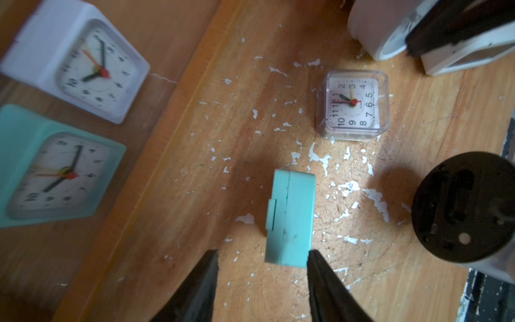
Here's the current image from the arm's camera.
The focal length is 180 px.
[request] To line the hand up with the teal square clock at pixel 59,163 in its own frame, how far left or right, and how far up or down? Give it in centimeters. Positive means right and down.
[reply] [-12.6, -3.3]
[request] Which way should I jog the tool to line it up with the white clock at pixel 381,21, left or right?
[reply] right
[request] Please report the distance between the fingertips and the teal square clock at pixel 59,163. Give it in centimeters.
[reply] 13.5
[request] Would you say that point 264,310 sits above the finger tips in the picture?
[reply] no
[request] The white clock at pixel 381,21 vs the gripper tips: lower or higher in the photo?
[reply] higher
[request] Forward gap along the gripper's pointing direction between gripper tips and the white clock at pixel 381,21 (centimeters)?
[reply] 13.0
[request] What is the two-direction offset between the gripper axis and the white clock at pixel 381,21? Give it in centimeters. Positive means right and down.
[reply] [10.8, -11.5]
